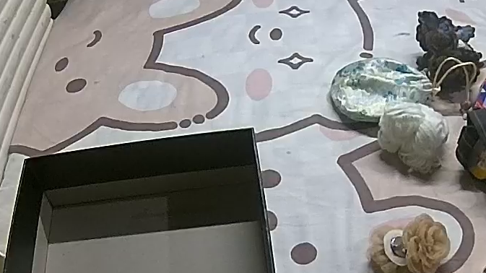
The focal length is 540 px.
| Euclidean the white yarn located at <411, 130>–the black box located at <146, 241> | 250 millimeters |
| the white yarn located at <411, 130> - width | 62 millimeters |
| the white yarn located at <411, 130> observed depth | 464 millimeters |
